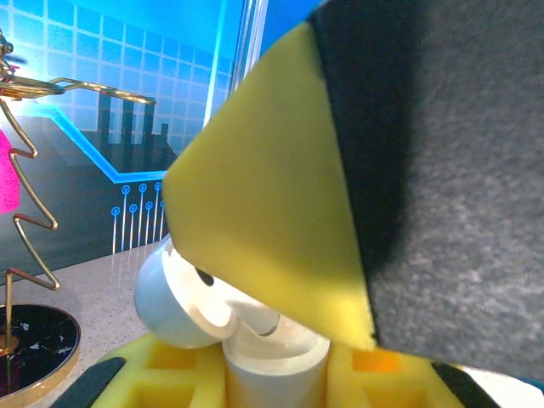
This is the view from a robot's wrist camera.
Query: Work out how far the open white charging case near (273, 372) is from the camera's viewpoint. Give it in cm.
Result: I'd say 5.7 cm.
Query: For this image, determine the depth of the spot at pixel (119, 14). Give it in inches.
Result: Maybe 19.8 in.
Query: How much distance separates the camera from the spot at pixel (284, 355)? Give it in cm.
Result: The camera is 6.1 cm from the spot at pixel (284, 355).
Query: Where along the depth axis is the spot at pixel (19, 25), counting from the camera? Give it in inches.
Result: Approximately 16.2 in.
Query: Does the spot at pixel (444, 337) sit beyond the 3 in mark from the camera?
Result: No.
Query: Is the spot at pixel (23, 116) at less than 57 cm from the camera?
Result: Yes.
